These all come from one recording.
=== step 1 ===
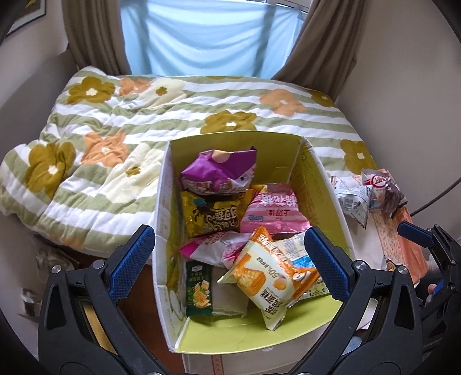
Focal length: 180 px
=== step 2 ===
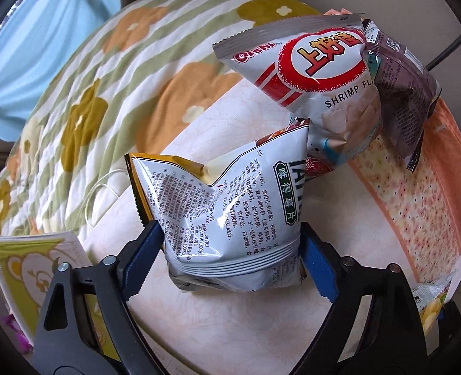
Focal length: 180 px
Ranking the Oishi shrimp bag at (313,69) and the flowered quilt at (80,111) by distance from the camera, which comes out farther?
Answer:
The flowered quilt
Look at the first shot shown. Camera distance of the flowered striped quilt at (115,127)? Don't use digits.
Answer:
Seventy-one centimetres
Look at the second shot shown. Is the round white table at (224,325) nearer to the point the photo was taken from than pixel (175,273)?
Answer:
No
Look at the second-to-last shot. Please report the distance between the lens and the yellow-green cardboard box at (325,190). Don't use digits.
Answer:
Twenty-six centimetres
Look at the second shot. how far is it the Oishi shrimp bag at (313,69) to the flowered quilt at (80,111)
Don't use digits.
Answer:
Sixty-four centimetres
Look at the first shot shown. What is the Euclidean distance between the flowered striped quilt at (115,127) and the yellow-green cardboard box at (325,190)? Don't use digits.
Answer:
Eighty-eight centimetres
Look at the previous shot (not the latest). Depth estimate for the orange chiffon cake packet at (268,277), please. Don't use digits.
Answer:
Eighteen centimetres
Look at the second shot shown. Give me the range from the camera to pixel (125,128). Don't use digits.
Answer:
Thirty-five centimetres
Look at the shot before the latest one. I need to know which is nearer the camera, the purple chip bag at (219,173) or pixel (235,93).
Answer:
The purple chip bag at (219,173)
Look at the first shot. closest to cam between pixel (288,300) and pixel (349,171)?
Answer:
Pixel (288,300)
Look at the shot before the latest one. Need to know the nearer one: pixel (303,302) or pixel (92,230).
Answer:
Pixel (303,302)
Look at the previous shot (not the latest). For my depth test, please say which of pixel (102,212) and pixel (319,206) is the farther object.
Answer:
Pixel (102,212)
